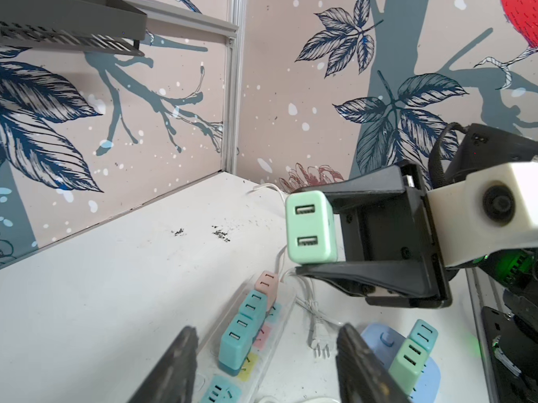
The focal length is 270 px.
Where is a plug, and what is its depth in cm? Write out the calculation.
Position in the image: (311, 232)
Edges: (286, 229), (334, 225)
Size in the image = sqrt((334 - 286)**2 + (229 - 225)**2) = 48 px
Real size ~ 2.9 cm
Distance from the camera = focal length * real size / size in the image = 270 * 2.9 / 48 = 16.3 cm
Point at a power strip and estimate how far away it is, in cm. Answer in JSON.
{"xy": [224, 394], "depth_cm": 28.8}
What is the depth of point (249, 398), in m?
0.289
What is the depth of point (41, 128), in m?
0.483
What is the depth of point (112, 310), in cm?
39.6
